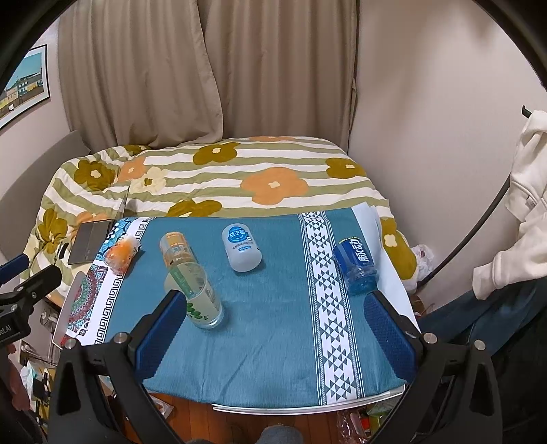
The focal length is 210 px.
[request] the depth at the spot at (x=337, y=263), in mm? Tell me briefly.
[reply] Estimated at 366 millimeters.
[request] So how far away from us is the spot at (x=361, y=108) in this picture, in mm? Tell me briefly.
[reply] 1083 millimeters.
[request] The spot at (x=302, y=118) is how far from the camera, in mm? Tell me briefly.
[reply] It's roughly 1311 millimeters from the lens.
[request] Using depth, how far is the spot at (x=365, y=391) from the spot at (x=361, y=108), in mm? Tell me briefly.
[reply] It's about 1410 millimeters.
